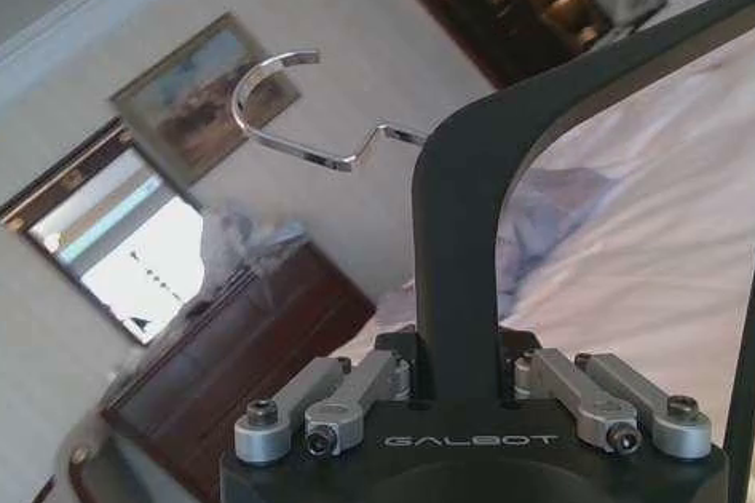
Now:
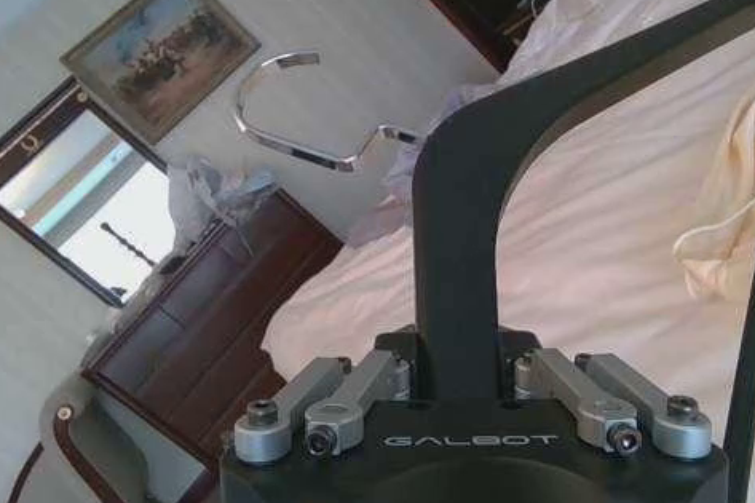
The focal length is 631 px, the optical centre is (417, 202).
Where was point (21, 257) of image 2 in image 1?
[53, 291]
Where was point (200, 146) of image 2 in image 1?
[234, 191]
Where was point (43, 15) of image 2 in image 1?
[96, 56]
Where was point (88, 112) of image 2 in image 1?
[130, 151]
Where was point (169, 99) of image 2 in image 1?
[208, 143]
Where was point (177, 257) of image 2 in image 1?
[203, 302]
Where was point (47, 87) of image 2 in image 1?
[94, 125]
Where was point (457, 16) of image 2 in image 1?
[495, 77]
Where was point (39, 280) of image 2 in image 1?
[67, 313]
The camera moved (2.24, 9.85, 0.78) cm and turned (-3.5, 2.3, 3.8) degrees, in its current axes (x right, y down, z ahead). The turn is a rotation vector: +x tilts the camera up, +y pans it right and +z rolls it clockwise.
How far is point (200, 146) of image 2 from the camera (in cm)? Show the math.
In image 1: (234, 191)
Lens distortion: small
Without the rotation = (234, 191) rotated by (3.5, -2.3, -3.8) degrees = (204, 165)
Parallax in y = 165 - 146 = 19 px
Pixels from centre = 165 - 202 = -37 px
Depth = (focal length * move down - pixels from centre * move ahead) / parallax = (631 * 9.85 - (-37) * 0.78) / 19 = (6215.35 - (-28.86)) / 19 = 6244.21 / 19 = 328.6 cm
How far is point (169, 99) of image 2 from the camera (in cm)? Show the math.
In image 1: (208, 143)
Lens distortion: small
Without the rotation = (208, 143) rotated by (3.5, -2.3, -3.8) degrees = (173, 118)
Parallax in y = 118 - 99 = 19 px
Pixels from centre = 118 - 202 = -84 px
Depth = (focal length * move down - pixels from centre * move ahead) / parallax = (631 * 9.85 - (-84) * 0.78) / 19 = (6215.35 - (-65.52)) / 19 = 6280.87 / 19 = 330.6 cm
